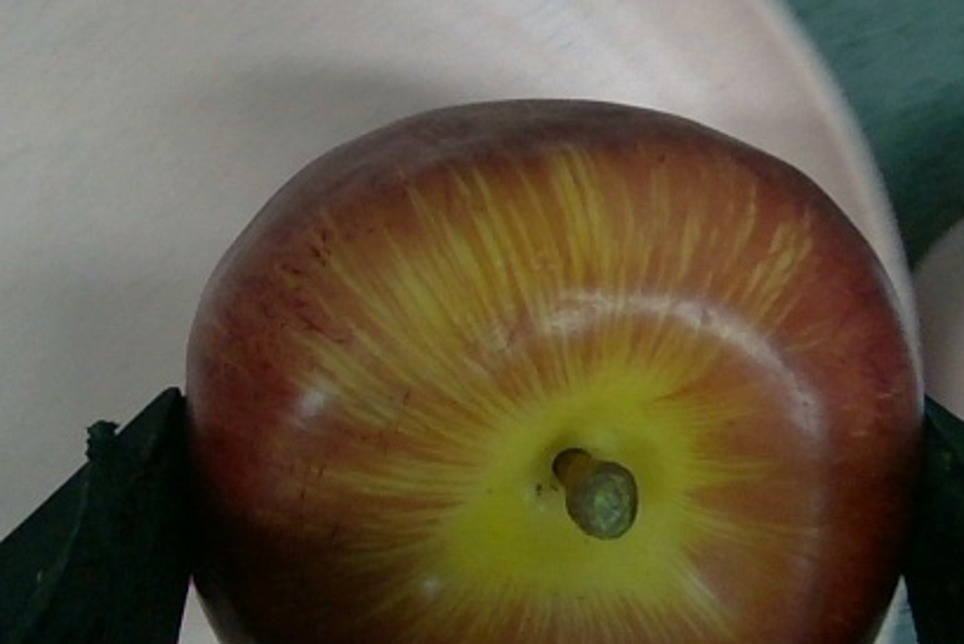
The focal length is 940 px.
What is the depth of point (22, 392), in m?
0.159
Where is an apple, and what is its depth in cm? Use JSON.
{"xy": [557, 392], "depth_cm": 8.2}
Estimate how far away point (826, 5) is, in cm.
21.3
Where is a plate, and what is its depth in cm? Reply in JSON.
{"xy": [38, 15], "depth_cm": 16.3}
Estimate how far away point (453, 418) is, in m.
0.081
